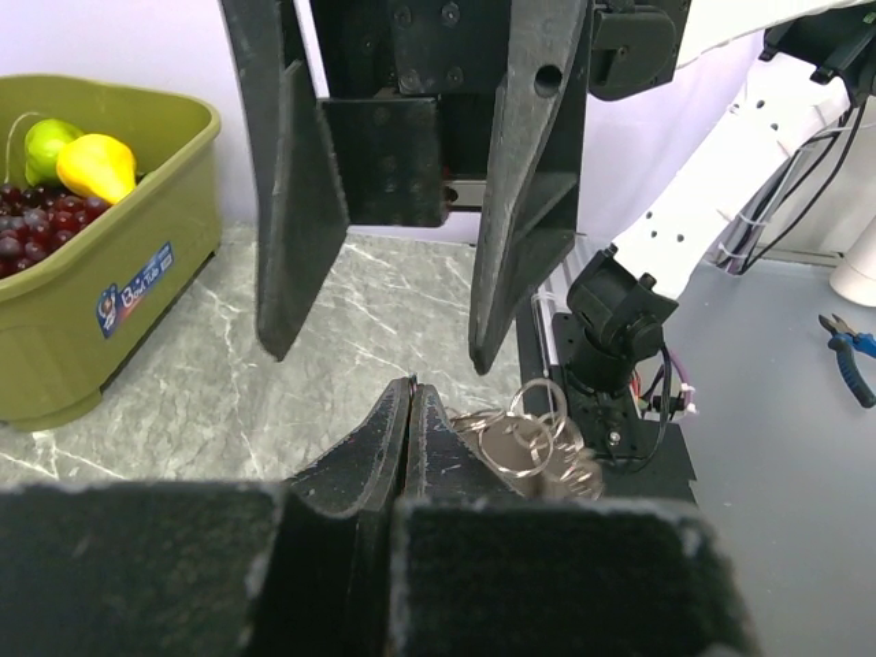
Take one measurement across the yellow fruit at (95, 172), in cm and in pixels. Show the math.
True size: about 6.7 cm
Edges: (90, 195), (105, 135)
Size in pixels = sqrt((105 - 90)^2 + (195 - 135)^2) = 62 px
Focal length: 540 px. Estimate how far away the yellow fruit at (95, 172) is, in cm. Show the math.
Distance from the camera = focal length * true size / size in pixels = 540 * 6.7 / 62 = 58.4 cm
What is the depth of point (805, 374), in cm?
62.1
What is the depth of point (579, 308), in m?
0.500
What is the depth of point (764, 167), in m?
0.407
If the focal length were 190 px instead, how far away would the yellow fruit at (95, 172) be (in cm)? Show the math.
Distance from the camera = focal length * true size / size in pixels = 190 * 6.7 / 62 = 20.5 cm
